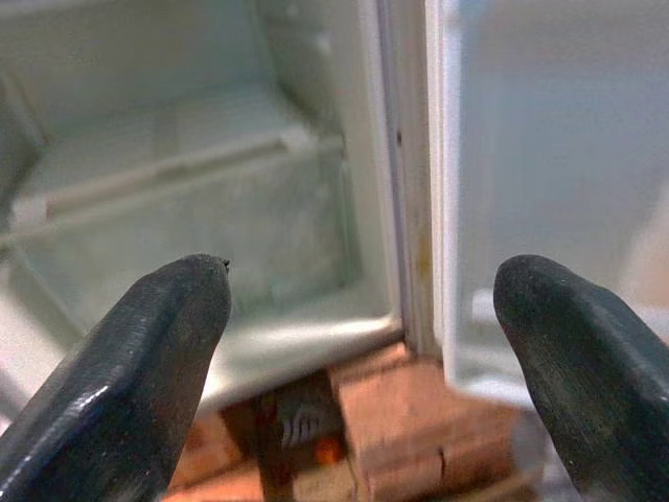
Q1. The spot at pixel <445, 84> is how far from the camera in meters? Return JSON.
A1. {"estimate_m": 0.255}

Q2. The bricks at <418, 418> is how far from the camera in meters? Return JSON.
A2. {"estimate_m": 0.501}

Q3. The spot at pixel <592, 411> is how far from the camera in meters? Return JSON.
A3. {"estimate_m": 0.068}

